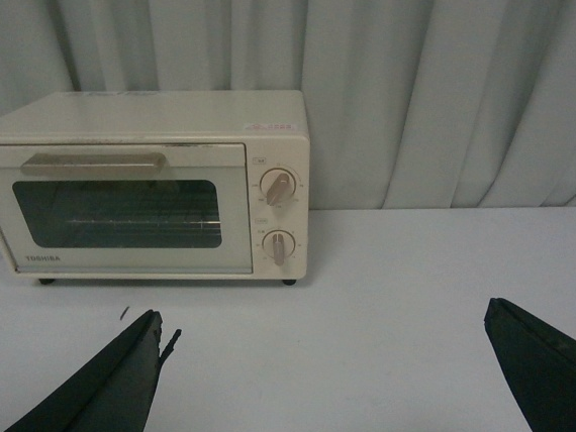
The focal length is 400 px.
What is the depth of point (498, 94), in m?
0.514
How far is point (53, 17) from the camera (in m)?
0.488
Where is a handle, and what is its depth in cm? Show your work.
Location: (42, 165)
Edges: (22, 165), (163, 165)
Size in the image = 163 - 22 = 141 px
True size ≈ 13.0 cm
Distance from the camera = focal length * true size / size in the image = 400 * 13.0 / 141 = 36.9 cm
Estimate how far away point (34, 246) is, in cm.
44.7
